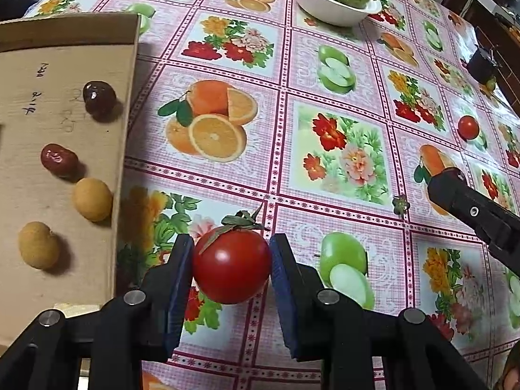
Is the orange citrus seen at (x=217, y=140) too wide relative to a 78 millimetres gripper opening? Format: JSON
Answer:
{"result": false}
In the frame, is the cardboard tray seen at (x=28, y=69) to the right or to the left of the red tomato seen at (x=233, y=269)? Format: JSON
Answer:
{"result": "left"}
Would getting the red tomato seen at (x=233, y=269) to the orange citrus involve moving it closer to the camera or farther from the camera? Format: JSON
Answer:
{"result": "farther"}
Up or down in the image: which way must the orange citrus move to reach the cardboard tray seen at (x=28, y=69)? Format: JSON
Answer:
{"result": "up"}
Seen from the wrist camera, is moving the cardboard tray seen at (x=28, y=69) toward the orange citrus a move to the right or to the left? Format: JSON
Answer:
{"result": "right"}
Tell me: is the cardboard tray seen at (x=28, y=69) closer to or farther from the camera than the red tomato seen at (x=233, y=269)? Format: JSON
Answer:
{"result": "farther"}
Which direction in the image, down or up, should the red tomato seen at (x=233, y=269) be moved toward the orange citrus? Format: JSON
Answer:
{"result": "up"}
